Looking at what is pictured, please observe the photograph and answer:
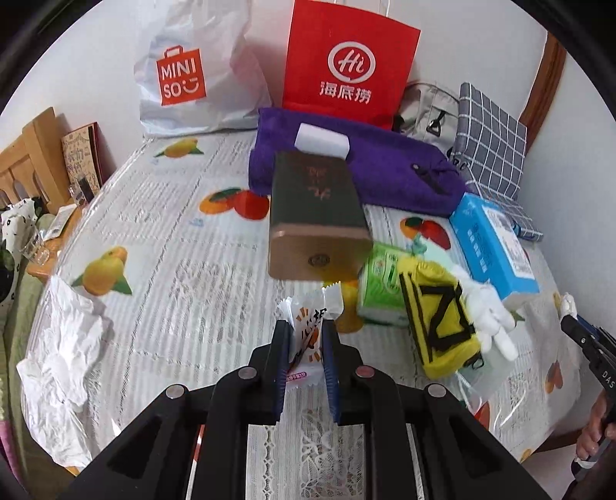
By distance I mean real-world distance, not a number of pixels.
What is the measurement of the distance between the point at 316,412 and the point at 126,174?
0.40m

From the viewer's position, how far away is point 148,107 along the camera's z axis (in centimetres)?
27.3

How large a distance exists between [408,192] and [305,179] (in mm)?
151

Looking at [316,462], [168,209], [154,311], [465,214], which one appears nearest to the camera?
[316,462]

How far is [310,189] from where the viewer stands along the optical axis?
19.2 cm

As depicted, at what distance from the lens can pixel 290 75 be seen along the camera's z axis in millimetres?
321

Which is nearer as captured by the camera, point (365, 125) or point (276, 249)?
point (276, 249)

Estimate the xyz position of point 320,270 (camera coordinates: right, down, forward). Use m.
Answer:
(0.014, 0.003, 0.202)

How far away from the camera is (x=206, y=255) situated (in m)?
0.21

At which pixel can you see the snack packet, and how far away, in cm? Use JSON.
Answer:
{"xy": [308, 339], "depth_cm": 12.1}

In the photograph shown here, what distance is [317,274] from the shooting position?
207 millimetres

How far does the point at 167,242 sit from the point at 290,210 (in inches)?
5.43

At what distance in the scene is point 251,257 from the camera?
0.22m

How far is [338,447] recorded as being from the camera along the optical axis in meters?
0.14

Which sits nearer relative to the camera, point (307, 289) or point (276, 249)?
point (276, 249)

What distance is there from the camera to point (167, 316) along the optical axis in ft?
0.57

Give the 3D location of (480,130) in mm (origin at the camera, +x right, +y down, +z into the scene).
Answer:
(354, -275, 314)

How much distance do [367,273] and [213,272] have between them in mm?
138
